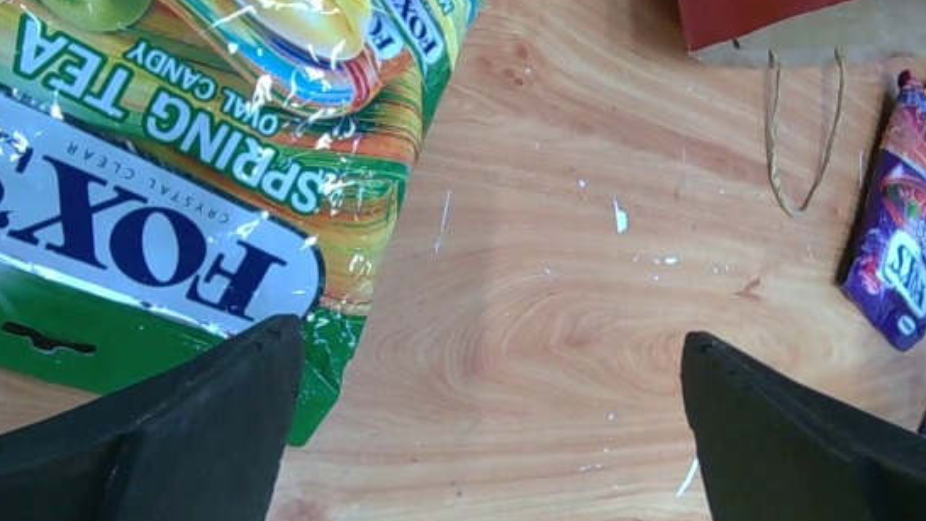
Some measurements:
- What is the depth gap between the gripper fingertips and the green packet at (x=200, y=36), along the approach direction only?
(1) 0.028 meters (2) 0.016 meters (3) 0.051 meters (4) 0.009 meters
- 3
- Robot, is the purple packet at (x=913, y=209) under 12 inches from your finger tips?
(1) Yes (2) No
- 2
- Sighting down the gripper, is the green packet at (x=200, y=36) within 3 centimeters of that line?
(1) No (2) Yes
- 1
